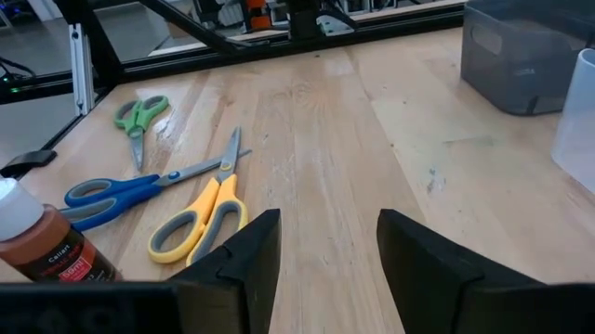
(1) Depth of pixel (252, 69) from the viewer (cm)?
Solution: 50.6 centimetres
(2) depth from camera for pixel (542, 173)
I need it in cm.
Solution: 23.8 centimetres
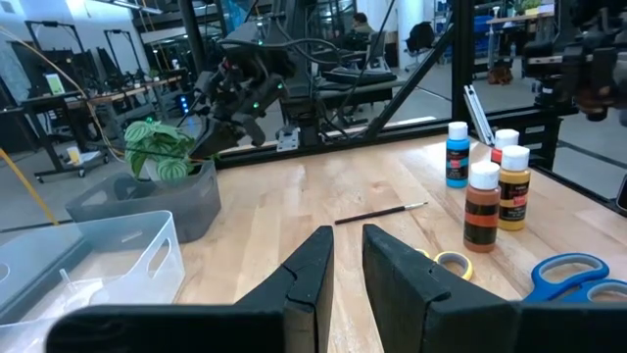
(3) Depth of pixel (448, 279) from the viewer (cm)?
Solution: 6.6 centimetres
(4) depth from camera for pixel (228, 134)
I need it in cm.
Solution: 51.3 centimetres
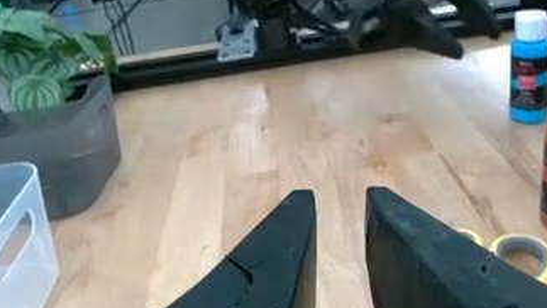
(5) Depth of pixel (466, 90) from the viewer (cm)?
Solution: 58.1 centimetres
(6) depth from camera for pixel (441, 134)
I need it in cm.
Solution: 50.6 centimetres
